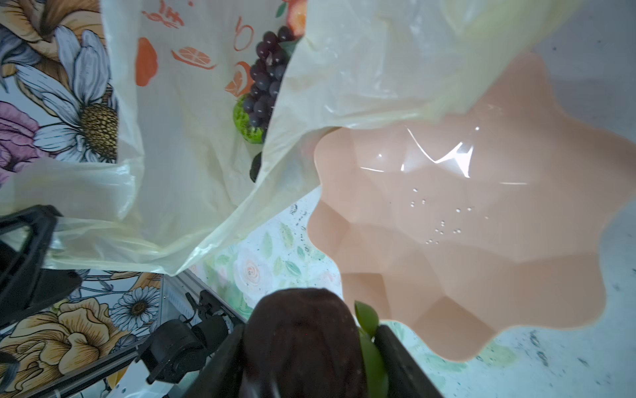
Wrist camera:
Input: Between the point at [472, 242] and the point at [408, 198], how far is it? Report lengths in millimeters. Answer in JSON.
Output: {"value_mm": 76}
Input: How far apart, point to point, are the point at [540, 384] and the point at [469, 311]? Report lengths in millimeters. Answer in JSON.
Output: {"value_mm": 104}
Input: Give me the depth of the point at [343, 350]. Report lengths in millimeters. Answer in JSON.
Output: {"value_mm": 72}
